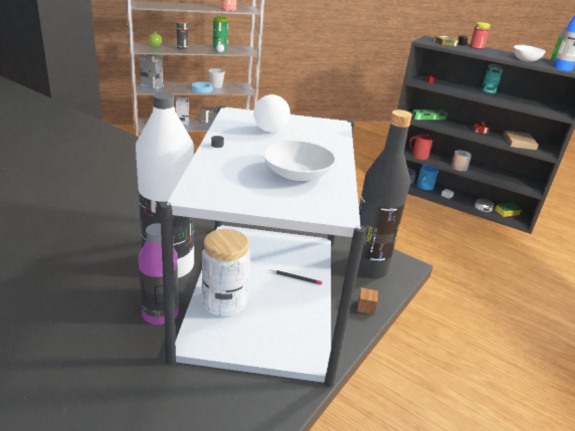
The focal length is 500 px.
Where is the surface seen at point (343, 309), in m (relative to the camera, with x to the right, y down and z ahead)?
(0.069, 0.117, 0.624)

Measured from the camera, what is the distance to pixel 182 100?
8.565ft

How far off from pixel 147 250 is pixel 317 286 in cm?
30.0

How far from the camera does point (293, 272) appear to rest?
0.88 m

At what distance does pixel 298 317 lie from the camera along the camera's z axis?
2.587 feet

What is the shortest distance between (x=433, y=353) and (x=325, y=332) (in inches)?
42.44

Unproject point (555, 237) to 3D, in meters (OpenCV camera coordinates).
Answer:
(1.283, 0.105, 2.436)

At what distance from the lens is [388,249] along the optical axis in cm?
88.6

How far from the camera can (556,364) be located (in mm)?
1727

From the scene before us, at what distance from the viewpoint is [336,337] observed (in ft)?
2.13

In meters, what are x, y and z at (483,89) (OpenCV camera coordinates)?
(0.933, -0.601, 2.398)

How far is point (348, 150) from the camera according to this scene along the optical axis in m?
0.75

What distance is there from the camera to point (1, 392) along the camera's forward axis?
0.64 meters

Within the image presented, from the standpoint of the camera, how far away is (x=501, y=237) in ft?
7.84

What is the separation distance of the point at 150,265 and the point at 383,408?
3.456 ft

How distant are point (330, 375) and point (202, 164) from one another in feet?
1.09

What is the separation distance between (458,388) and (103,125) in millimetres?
1337

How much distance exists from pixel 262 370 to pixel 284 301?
0.463 ft
